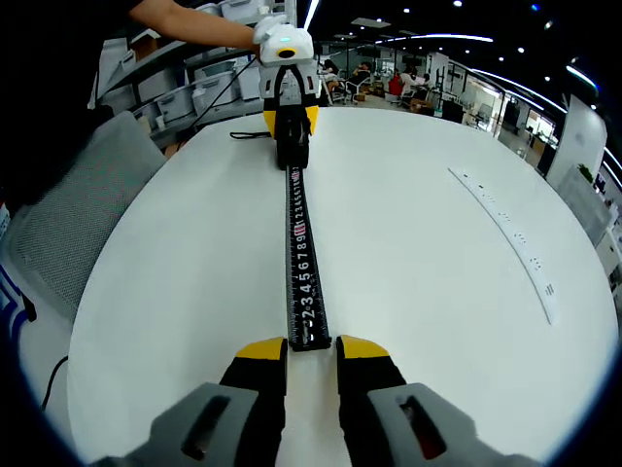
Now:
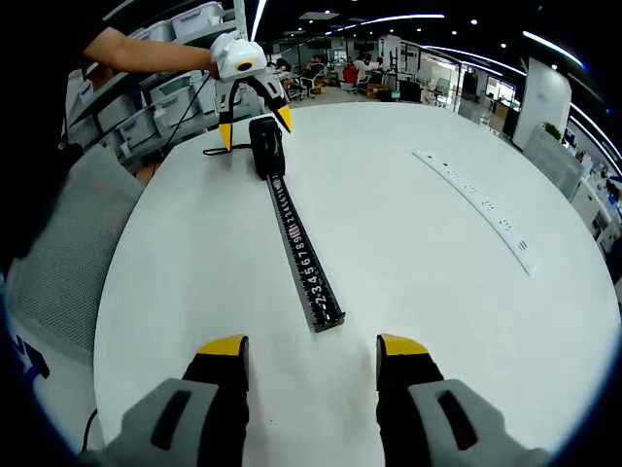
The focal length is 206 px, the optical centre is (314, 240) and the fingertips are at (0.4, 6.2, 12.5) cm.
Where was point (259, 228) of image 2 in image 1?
[268, 220]
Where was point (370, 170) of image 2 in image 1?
[401, 179]
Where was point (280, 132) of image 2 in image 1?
[308, 122]
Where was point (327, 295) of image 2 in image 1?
[317, 310]
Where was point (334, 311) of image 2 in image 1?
[320, 332]
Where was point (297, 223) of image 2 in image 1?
[305, 220]
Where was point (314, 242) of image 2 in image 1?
[318, 246]
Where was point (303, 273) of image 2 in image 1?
[297, 279]
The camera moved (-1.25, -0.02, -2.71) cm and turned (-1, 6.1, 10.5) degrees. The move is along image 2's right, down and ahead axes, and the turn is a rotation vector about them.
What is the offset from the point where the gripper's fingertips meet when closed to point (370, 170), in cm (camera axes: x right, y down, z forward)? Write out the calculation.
Match in image 1: (401, 179)
Lens distortion: small
With the camera's turn undone = (401, 179) rotated by (1, -6.1, -10.5) degrees = (364, 165)
Shift in x = 364 - 370 = -6 px, too small to triangulate
Estimated depth ≈ 29.5 cm
Right of the camera ≈ 8.6 cm
Down from the camera ≈ -10.7 cm
From the fingertips = (right, down, depth) - fingertips = (8.6, -10.7, 29.5) - (0.4, 6.2, 12.5) = (8.2, -16.9, 17.0) cm
Would the fingertips close on that exact spot? no
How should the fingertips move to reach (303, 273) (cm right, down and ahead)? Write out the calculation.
Match in image 1: (297, 279)
Lens distortion: small
With the camera's turn undone = (297, 279) rotated by (1, -6.1, -10.5) degrees = (282, 280)
Shift in x = 282 - 303 = -21 px
Pixels from centre = 282 - 314 = -32 px
Depth = (focal length · move right - pixels from centre · move ahead) / shift = (206 · (-1.25) - (-32) · (-2.71)) / (-21) = (-257.5 - 86.72) / (-21) = -344.22 / (-21) = 16.4 cm
Right of the camera = (x - centre x) · depth / focal length = (303 - 314) · 16.4 / 206 = -0.9 cm
Down from the camera = (y - centre y) · depth / focal length = (273 - 240) · 16.4 / 206 = 2.6 cm
From the fingertips = (right, down, depth) - fingertips = (-0.9, 2.6, 16.4) - (0.4, 6.2, 12.5) = (-1.3, -3.6, 3.9) cm
Would the fingertips close on that exact spot? no
